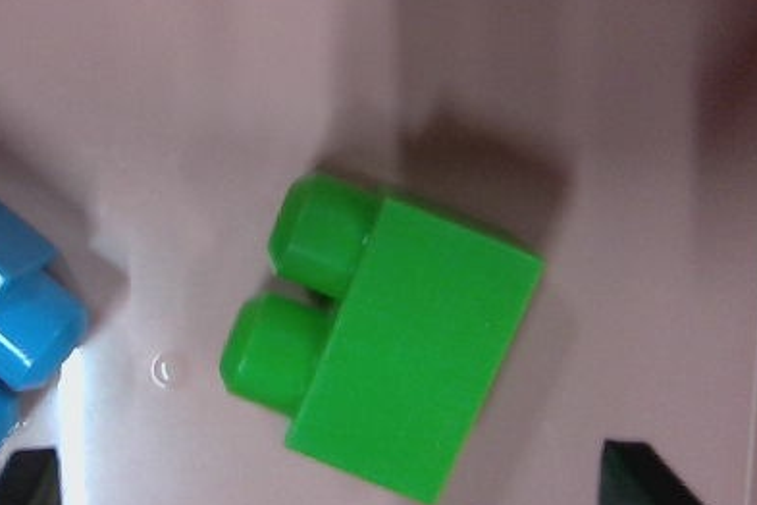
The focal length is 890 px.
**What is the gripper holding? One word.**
Nothing

**What's the lateral misalignment of the green brick seen at <399, 338> relative to the jaws, in meters?**
0.02 metres to the right.

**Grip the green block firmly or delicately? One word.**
Firmly

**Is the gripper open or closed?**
It is open.

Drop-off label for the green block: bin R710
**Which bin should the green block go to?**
The green block should go to bin R710.

